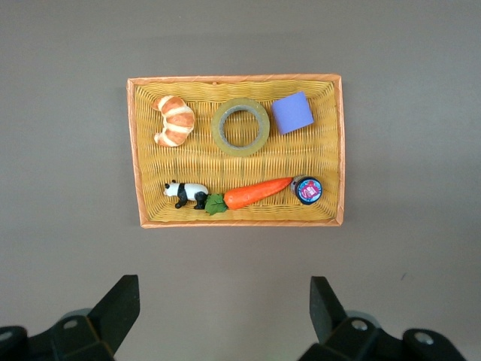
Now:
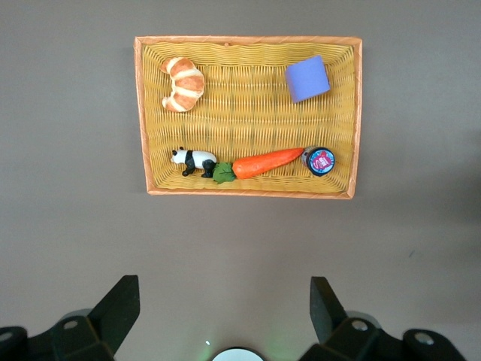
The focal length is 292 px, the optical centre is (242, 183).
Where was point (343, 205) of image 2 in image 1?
[333, 232]
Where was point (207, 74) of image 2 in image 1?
[197, 110]
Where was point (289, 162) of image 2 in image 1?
[279, 192]
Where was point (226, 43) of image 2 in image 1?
[214, 82]
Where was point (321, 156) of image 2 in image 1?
[308, 186]
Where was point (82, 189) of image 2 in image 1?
[75, 224]
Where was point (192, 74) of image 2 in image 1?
[182, 112]
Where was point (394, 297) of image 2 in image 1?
[390, 321]
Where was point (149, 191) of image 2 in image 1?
[142, 224]
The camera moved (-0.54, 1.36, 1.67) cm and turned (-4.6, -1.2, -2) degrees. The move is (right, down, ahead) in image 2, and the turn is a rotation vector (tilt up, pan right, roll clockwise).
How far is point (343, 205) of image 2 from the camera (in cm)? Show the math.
Match in image 1: (333, 232)
Lens distortion: small
Without the rotation = (333, 232) rotated by (4.6, 1.2, 2) degrees = (337, 212)
Disparity in y = 212 - 205 = 7 px, too small to triangulate
Depth: about 61.6 cm
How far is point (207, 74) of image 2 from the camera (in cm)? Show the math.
Match in image 1: (197, 110)
Lens distortion: small
Without the rotation = (197, 110) rotated by (4.6, 1.2, 2) degrees = (205, 83)
Disparity in y = 83 - 74 = 9 px, too small to triangulate
Depth: about 56.9 cm
